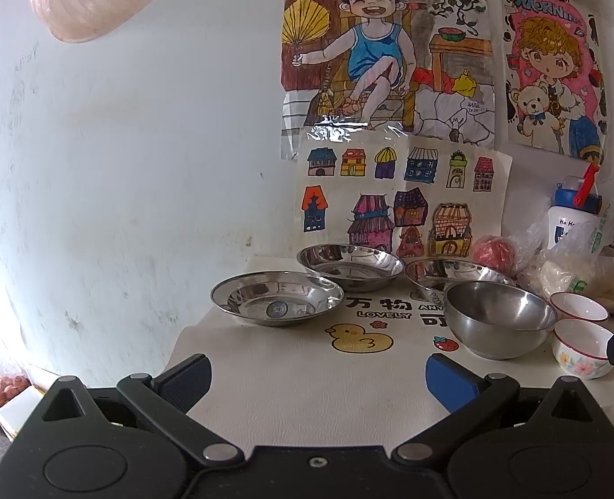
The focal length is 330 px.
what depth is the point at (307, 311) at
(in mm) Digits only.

393

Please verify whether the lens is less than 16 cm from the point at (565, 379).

yes

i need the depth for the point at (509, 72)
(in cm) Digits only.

46.0

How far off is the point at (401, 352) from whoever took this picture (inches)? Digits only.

12.1

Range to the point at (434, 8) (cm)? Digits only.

44.7

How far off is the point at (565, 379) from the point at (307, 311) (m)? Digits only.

0.330

